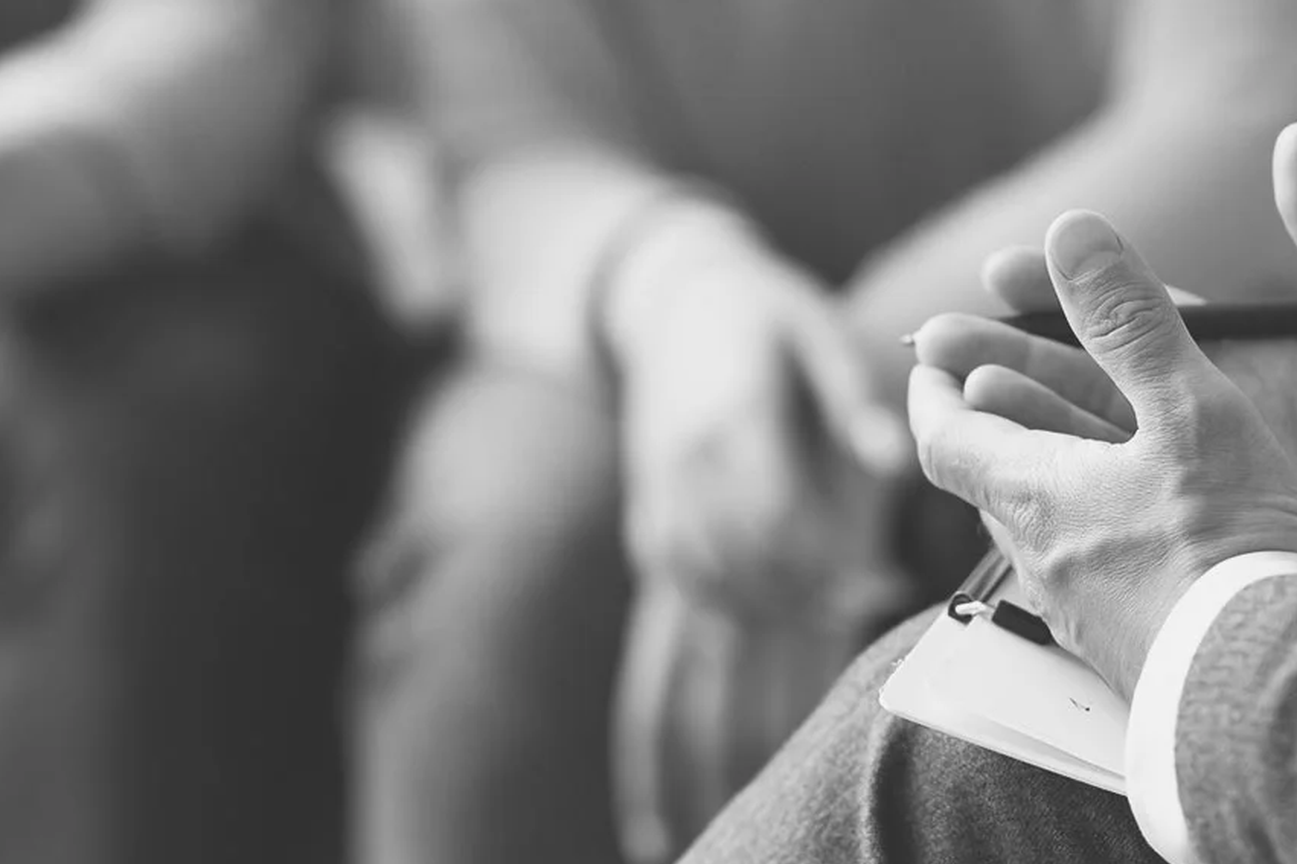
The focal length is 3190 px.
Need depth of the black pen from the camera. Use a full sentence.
In this image, the depth of the black pen is roughly 79.0 cm.

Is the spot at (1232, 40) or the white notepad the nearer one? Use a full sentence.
For the spot at (1232, 40) versus the white notepad, closer to the camera is the white notepad.

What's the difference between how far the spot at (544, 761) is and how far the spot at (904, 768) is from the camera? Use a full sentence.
The spot at (544, 761) is farther from the camera than the spot at (904, 768) by 37.9 cm.

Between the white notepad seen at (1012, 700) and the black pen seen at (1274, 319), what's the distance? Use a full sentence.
The white notepad seen at (1012, 700) and the black pen seen at (1274, 319) sit about 12.9 cm from each other.

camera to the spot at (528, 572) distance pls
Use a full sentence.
The distance from the camera to the spot at (528, 572) is 116.2 cm.

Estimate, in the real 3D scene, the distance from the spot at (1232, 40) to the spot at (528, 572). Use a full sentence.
The segment joining the spot at (1232, 40) and the spot at (528, 572) has a length of 32.6 cm.

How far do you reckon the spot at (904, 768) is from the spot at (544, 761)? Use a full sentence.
Going straight from the spot at (904, 768) to the spot at (544, 761) covers 39.1 cm.

